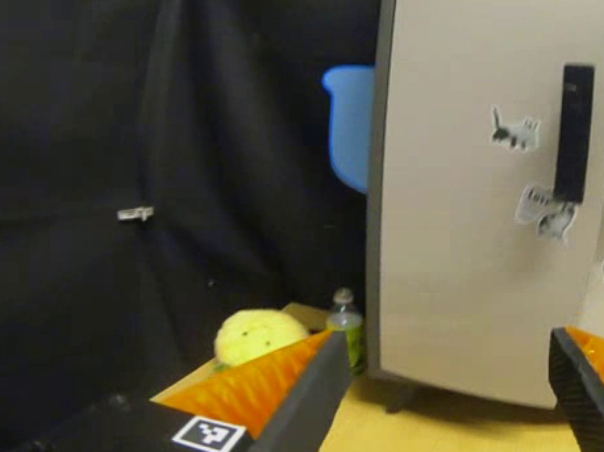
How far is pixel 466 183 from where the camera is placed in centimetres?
39.6

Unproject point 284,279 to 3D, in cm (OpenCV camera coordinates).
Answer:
(-4.8, 15.1, 105.7)

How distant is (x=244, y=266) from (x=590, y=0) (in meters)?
0.98

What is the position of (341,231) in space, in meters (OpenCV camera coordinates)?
(0.086, 0.015, 0.931)

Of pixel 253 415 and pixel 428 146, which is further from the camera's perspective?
pixel 428 146

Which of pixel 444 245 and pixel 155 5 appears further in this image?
pixel 155 5

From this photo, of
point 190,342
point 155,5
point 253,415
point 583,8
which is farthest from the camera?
point 190,342

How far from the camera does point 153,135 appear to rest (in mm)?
1029

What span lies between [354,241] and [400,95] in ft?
1.75

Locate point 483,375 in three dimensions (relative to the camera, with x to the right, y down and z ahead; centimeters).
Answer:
(19.3, 21.0, 44.0)

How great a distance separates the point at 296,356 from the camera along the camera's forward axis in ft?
0.47

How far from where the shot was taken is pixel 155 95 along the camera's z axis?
1001 millimetres

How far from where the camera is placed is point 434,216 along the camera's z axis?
433 millimetres

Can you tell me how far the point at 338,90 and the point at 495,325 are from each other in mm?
626

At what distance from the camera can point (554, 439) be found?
492mm

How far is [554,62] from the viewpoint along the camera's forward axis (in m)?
0.30

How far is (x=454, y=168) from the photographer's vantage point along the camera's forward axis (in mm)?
402

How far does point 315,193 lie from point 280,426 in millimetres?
848

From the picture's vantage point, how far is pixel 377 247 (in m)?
0.50

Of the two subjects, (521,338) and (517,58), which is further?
(521,338)

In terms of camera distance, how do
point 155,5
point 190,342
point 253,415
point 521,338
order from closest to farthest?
point 253,415 → point 521,338 → point 155,5 → point 190,342

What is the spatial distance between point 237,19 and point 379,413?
989 millimetres

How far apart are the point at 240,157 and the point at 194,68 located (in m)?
0.29
